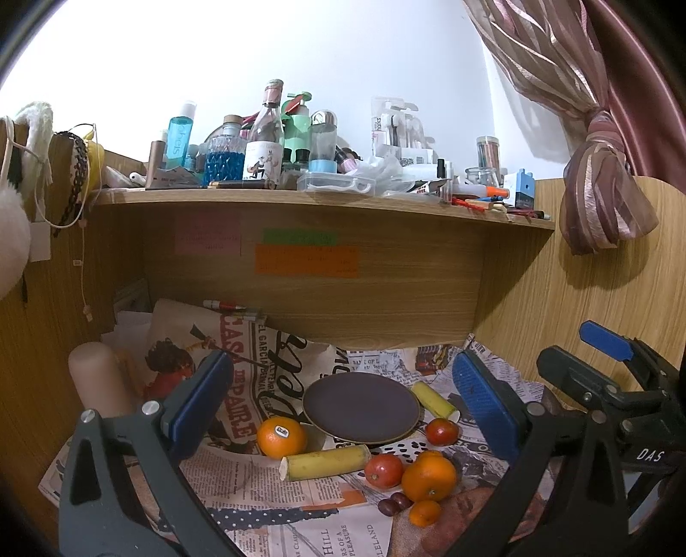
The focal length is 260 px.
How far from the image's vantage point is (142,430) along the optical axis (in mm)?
49

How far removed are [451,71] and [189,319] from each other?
2.694ft

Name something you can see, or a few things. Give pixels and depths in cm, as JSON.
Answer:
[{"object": "wooden shelf", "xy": [326, 199], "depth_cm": 28.9}, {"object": "dark plate", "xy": [361, 407], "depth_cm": 41.3}, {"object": "stickered orange", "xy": [282, 437], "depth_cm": 27.7}, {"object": "newspaper", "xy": [240, 484], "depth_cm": 22.1}]

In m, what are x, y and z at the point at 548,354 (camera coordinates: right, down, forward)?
(0.109, 0.041, 0.103)

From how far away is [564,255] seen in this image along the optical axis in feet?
1.116

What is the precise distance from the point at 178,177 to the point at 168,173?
0.016 metres

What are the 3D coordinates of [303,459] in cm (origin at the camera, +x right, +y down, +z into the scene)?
(-4.7, 22.1, 25.8)

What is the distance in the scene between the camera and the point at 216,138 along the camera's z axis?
0.297 meters

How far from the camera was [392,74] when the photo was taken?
1.561 feet

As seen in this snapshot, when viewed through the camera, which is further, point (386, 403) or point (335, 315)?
point (335, 315)

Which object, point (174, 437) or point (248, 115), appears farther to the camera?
point (248, 115)

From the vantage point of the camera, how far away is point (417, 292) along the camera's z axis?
22.65 inches

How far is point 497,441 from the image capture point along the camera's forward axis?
2.52 inches

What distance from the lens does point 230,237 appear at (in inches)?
18.99

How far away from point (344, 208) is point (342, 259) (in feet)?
0.748

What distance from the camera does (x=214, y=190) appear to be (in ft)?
0.875

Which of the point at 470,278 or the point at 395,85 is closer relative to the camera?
the point at 395,85

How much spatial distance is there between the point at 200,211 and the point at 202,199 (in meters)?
0.231
